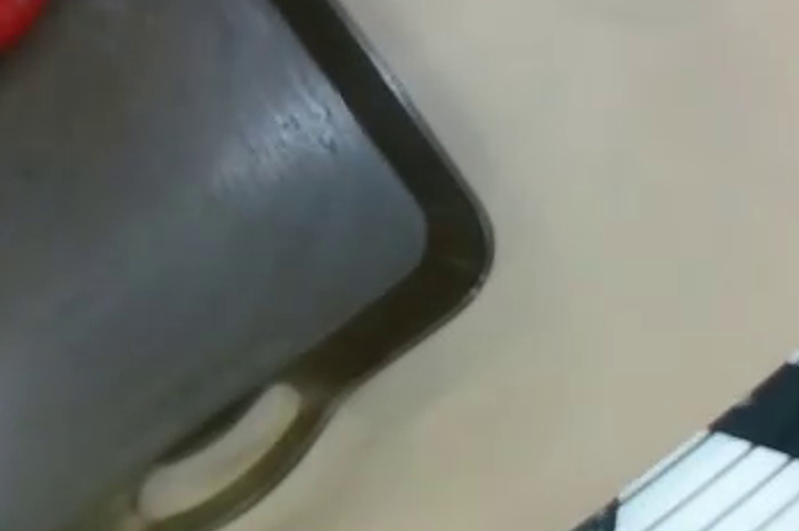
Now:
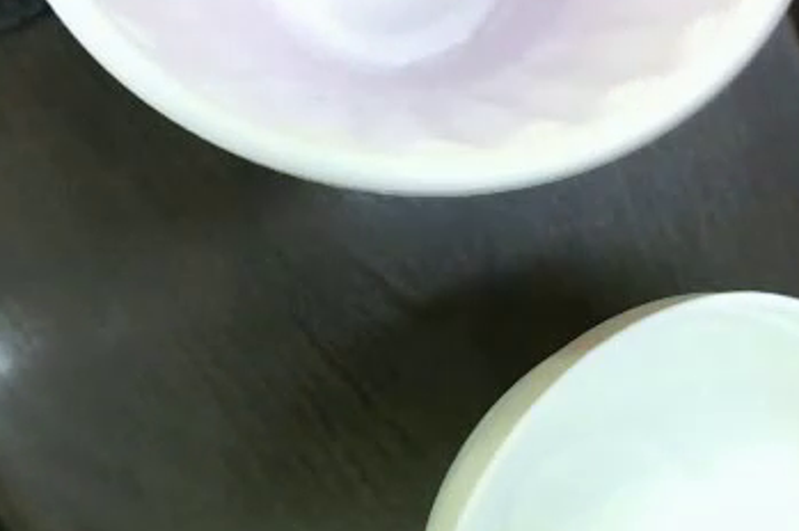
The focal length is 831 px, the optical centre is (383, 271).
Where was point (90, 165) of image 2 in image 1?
out of view
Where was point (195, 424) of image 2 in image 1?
out of view
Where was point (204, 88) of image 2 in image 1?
out of view
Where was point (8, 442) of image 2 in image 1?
out of view
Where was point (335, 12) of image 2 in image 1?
out of view
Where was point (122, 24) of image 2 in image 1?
out of view
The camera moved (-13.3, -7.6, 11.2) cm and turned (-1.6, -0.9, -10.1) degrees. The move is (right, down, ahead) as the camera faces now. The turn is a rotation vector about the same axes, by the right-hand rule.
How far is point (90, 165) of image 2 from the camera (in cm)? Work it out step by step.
In image 1: out of view, so can't triangulate
Estimated depth ≈ 19.0 cm
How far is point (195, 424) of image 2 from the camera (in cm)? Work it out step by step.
In image 1: out of view, so can't triangulate
Estimated depth ≈ 20.3 cm
